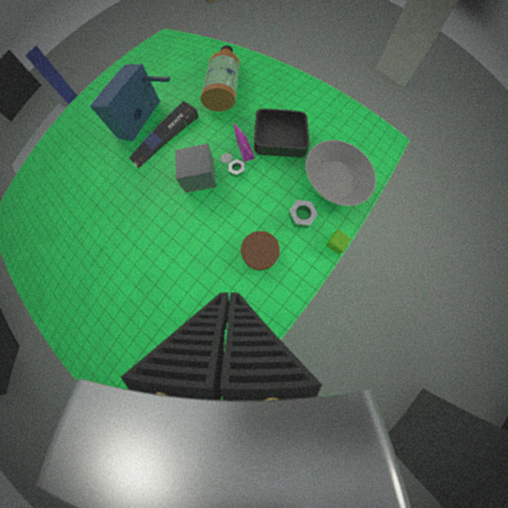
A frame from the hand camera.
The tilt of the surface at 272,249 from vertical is 90°.
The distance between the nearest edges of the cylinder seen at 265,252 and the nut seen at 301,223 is 1.5 inches.
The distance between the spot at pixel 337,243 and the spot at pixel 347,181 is 4.8 inches.
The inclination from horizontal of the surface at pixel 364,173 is 46°.
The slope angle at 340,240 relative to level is 0°.
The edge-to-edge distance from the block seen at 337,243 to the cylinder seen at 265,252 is 3.0 inches.
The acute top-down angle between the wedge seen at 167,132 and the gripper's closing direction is 45°.
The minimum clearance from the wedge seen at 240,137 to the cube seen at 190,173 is 1.9 inches.
